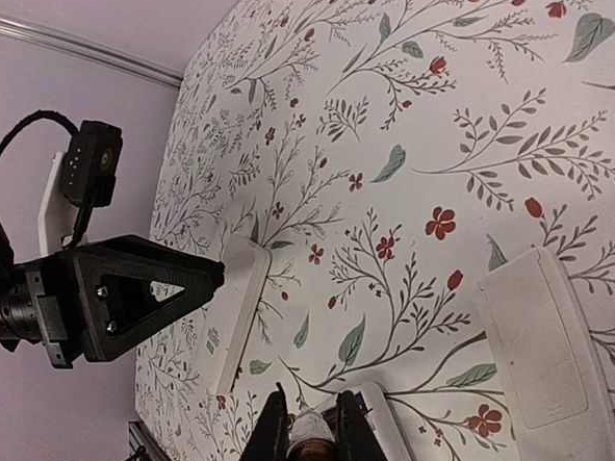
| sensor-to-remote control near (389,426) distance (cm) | 15.0 |
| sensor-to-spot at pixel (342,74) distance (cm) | 24.9 |
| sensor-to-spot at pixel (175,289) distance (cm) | 44.3 |
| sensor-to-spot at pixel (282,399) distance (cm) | 8.4 |
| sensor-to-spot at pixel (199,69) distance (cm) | 58.4 |
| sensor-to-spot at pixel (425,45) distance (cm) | 19.0 |
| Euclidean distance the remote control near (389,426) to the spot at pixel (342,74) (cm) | 23.4 |
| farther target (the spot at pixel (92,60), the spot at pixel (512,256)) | spot at pixel (92,60) |
